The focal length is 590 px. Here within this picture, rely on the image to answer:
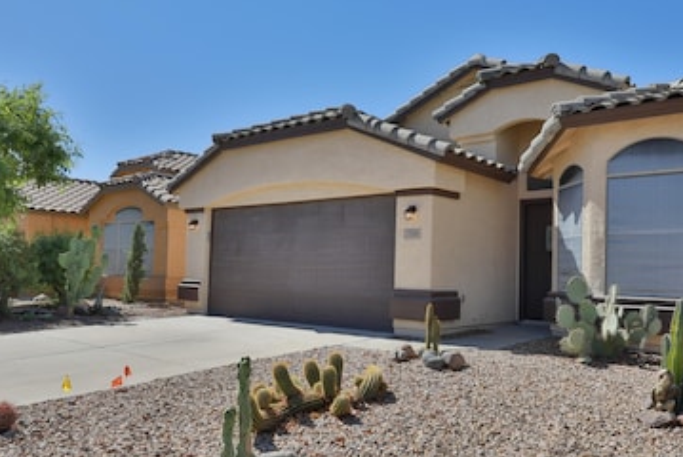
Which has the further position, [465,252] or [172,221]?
[172,221]

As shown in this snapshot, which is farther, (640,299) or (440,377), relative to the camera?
(640,299)

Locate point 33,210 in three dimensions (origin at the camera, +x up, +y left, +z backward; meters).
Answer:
(0.63, 11.20, -22.78)

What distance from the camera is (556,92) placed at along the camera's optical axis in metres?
13.1

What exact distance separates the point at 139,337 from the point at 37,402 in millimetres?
4711

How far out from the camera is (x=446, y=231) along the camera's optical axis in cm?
1131

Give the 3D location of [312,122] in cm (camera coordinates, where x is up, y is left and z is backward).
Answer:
(227, 57, -1289)

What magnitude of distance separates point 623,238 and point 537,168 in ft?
8.81

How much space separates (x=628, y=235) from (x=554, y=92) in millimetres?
5108

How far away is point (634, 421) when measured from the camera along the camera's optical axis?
196 inches

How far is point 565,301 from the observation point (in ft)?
32.8

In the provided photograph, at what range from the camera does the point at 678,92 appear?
27.4 feet

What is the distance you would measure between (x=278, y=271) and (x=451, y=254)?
4458mm

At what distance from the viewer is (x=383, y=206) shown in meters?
12.1

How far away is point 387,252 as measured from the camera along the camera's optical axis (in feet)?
39.0

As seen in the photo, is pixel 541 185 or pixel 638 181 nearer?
pixel 638 181

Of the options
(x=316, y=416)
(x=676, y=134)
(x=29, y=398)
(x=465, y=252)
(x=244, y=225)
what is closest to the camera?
(x=316, y=416)

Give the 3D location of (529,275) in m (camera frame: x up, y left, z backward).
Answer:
(-1.06, -4.28, -12.94)

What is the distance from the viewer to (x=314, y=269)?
43.3 ft

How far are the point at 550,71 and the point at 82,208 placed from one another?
17.3 meters

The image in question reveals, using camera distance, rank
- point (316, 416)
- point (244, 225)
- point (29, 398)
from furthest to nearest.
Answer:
point (244, 225), point (29, 398), point (316, 416)

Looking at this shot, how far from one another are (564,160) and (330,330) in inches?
223

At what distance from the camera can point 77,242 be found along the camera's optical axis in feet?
47.6
